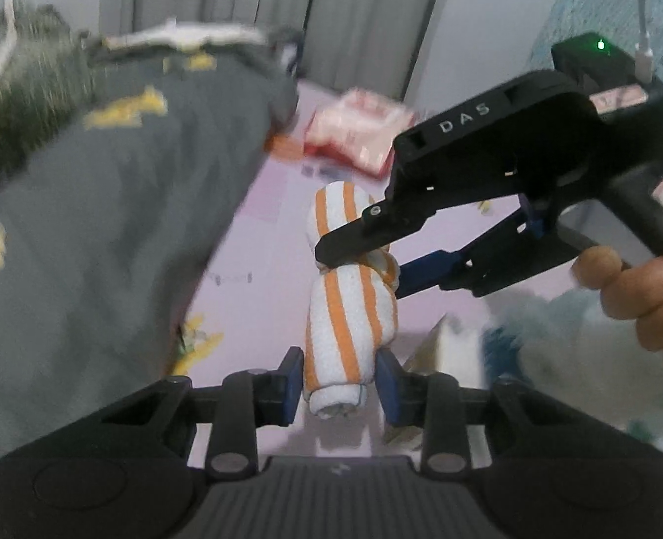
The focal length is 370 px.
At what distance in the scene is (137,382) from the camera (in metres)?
0.173

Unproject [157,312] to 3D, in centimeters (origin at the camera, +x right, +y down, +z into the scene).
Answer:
(-10.2, 2.5, 19.7)

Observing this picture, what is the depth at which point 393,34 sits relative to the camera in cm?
186.0

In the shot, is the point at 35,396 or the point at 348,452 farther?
the point at 348,452

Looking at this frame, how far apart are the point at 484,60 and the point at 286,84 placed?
1.809 m

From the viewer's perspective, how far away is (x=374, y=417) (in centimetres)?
21.4

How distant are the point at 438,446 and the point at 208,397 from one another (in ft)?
0.200

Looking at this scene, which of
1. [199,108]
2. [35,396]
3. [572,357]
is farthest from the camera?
[199,108]

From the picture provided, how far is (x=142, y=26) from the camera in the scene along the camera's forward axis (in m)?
1.917

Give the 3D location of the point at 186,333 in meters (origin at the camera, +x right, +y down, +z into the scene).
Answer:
(-0.092, 0.041, 0.219)

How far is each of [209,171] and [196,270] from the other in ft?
0.320

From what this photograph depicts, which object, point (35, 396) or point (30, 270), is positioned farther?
point (30, 270)

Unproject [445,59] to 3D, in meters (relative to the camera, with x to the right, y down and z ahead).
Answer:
(0.642, -1.195, 1.779)

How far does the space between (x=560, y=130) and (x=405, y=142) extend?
0.061 metres

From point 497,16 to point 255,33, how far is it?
166.8 cm

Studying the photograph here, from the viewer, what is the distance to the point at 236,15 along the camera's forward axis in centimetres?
183.8

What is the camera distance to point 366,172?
0.427 metres

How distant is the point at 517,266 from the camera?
171 mm

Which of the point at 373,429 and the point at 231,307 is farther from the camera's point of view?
the point at 231,307

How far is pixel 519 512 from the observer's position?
4.3cm

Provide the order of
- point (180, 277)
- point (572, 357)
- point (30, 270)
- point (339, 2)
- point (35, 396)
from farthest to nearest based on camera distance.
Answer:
point (339, 2), point (180, 277), point (572, 357), point (30, 270), point (35, 396)

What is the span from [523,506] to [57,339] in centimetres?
20.0

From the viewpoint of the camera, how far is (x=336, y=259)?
0.551 ft
